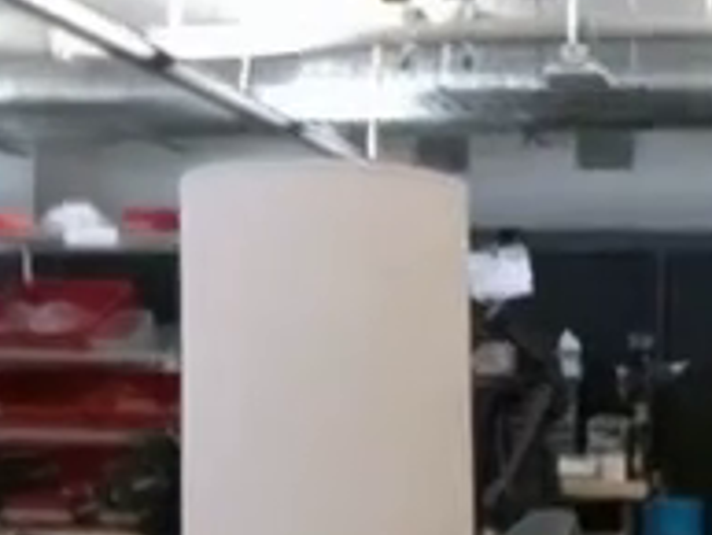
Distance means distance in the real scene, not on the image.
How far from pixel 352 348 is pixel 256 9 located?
193.62 inches

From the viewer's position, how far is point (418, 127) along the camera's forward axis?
19.150ft

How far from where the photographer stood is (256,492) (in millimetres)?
626

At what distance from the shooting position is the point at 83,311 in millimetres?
5225

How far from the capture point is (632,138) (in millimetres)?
5511

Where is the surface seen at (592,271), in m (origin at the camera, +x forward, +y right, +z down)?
(5.116, 1.017, 0.012)

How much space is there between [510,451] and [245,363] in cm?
258.0

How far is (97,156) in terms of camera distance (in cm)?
608.9

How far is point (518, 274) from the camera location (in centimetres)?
517.3

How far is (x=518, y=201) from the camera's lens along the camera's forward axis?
5528 millimetres

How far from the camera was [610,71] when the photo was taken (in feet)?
17.43

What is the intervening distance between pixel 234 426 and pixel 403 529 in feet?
0.33

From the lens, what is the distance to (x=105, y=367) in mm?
4930

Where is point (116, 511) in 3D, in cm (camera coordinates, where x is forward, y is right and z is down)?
(240.7, -43.5, 46.5)

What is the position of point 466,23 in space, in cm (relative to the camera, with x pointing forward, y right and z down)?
(519.4, 48.6, -102.7)

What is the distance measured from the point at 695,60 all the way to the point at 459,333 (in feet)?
15.94
